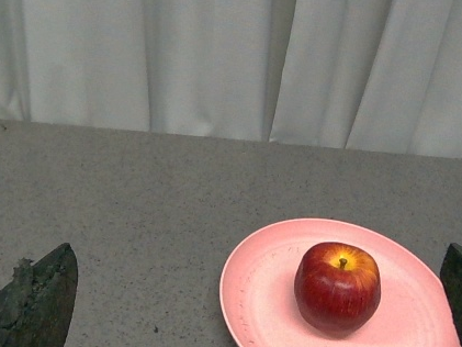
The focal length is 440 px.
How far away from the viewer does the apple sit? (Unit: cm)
37.0 centimetres
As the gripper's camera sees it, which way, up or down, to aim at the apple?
down
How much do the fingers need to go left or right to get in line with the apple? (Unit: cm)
9.3 centimetres right
